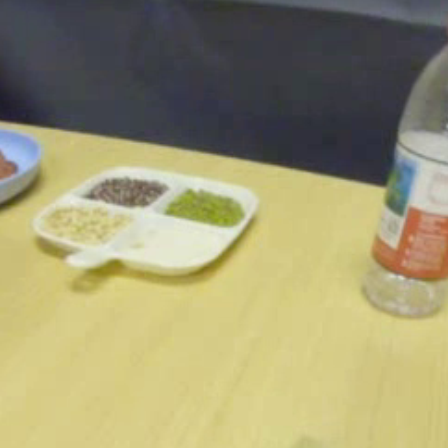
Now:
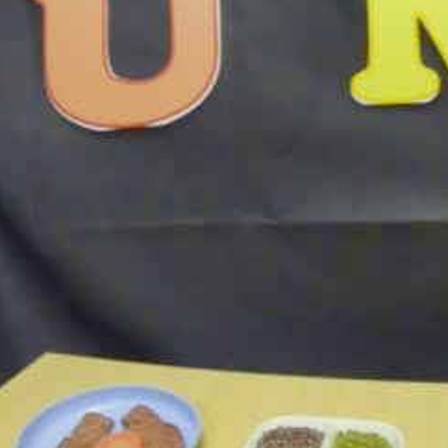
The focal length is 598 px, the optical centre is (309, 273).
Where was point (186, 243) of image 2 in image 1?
[92, 17]
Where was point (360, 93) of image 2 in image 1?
out of view
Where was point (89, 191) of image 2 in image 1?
out of view
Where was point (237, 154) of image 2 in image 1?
out of view
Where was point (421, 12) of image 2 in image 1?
out of view
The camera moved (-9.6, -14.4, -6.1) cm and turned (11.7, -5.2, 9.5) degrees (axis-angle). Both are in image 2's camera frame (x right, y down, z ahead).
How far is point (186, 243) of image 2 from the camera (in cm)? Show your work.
Match in image 1: (92, 17)
Lens distortion: too large to triangulate
Depth ≈ 83.1 cm
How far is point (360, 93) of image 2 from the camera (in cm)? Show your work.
Match in image 1: out of view, so can't triangulate
Depth ≈ 73.5 cm
